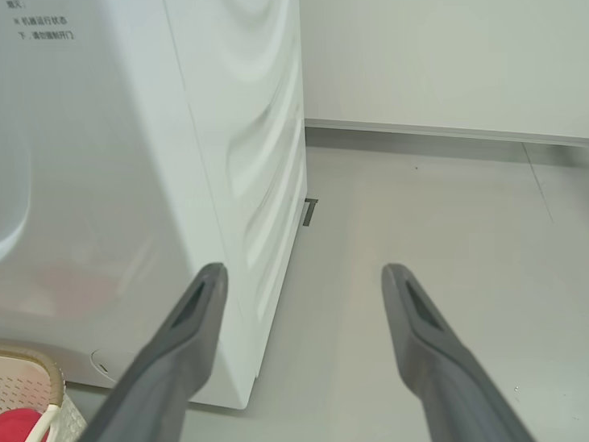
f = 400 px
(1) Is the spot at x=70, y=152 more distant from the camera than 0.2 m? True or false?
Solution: True.
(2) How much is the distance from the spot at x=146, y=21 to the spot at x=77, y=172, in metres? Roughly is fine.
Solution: Straight line: 0.10 m.
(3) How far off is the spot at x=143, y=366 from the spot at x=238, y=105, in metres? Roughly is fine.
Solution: That's roughly 0.33 m.
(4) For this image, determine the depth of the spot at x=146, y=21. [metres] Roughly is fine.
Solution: It's about 0.22 m away.
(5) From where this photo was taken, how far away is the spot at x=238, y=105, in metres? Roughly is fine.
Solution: I'd say 0.38 m.
